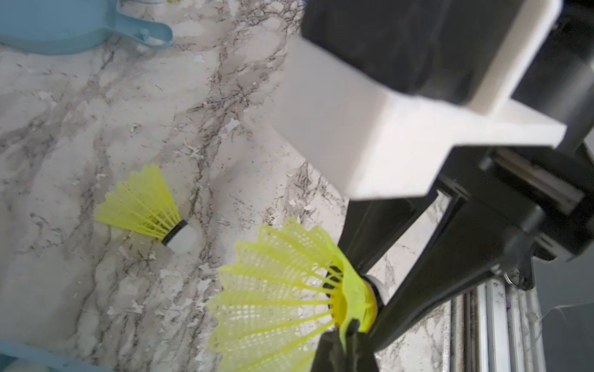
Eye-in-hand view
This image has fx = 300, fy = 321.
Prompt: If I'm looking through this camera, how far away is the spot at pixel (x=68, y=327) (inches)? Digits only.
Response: 11.0

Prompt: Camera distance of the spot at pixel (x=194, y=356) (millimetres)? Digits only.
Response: 285

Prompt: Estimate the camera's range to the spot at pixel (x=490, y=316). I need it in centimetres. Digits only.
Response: 34.7

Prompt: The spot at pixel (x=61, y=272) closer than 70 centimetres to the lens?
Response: Yes

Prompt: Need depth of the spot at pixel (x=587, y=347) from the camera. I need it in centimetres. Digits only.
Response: 34.8

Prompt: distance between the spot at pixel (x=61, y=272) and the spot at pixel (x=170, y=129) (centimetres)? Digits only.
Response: 16.2

